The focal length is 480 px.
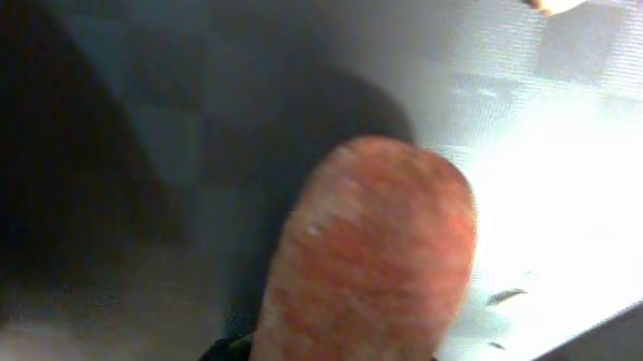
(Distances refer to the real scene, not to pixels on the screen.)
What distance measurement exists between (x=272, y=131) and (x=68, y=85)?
34mm

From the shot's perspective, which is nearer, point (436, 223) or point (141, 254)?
point (436, 223)

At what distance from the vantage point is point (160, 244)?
86 millimetres

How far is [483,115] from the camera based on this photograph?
3.08 inches

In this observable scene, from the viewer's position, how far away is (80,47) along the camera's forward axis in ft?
0.243

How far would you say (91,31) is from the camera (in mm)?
73

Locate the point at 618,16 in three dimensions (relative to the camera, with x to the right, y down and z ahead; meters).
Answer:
(0.045, -0.025, 0.073)

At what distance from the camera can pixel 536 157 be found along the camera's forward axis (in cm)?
8.1

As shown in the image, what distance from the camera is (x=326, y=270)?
6.4 centimetres

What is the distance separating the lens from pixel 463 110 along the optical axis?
0.078m

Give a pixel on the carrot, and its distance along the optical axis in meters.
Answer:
(366, 267), 0.063 meters

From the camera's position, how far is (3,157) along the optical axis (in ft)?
0.263

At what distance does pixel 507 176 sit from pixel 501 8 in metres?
0.027

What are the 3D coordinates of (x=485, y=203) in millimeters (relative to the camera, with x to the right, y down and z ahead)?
(29, 4, 84)

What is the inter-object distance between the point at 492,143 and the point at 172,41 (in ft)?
0.177

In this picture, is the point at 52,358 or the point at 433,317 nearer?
the point at 433,317

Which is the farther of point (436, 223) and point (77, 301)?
point (77, 301)
